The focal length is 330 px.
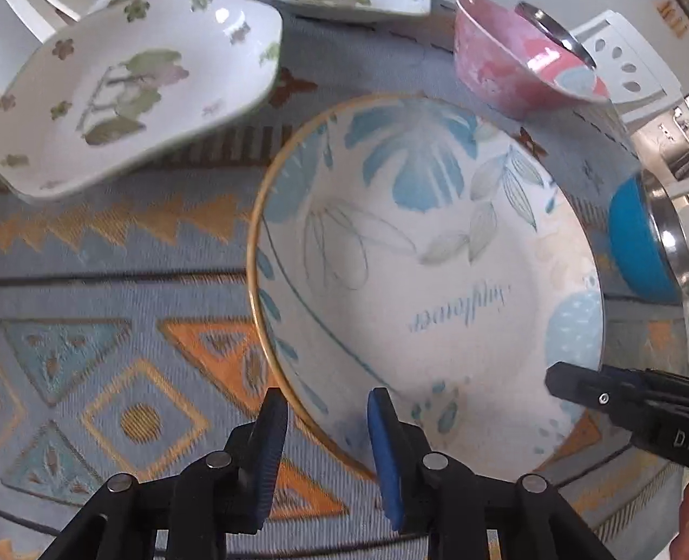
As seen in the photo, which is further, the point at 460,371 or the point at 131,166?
the point at 460,371

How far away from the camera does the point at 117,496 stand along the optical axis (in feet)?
0.172

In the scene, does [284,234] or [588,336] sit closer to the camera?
[284,234]

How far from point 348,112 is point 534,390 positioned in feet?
0.560

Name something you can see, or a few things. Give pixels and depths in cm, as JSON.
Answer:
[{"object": "patterned cloth", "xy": [112, 358], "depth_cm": 11.5}, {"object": "pink bowl", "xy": [518, 70], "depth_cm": 16.8}]

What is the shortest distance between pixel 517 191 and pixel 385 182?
84 millimetres

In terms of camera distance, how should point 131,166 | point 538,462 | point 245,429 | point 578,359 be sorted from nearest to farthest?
point 245,429 → point 131,166 → point 538,462 → point 578,359

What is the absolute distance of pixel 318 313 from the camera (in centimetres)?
13.3

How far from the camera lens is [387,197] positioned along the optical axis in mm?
162

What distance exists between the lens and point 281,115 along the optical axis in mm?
171

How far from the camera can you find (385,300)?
0.151 m

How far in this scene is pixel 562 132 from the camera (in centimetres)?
25.9

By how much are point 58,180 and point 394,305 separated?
183 mm

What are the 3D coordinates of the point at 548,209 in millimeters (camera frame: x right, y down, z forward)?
(122, -45, 170)

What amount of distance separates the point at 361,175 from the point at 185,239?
88mm

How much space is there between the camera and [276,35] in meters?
0.149

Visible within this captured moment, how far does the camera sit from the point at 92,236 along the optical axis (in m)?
0.126

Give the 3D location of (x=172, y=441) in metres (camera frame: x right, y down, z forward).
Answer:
(-0.071, 0.066, 0.112)
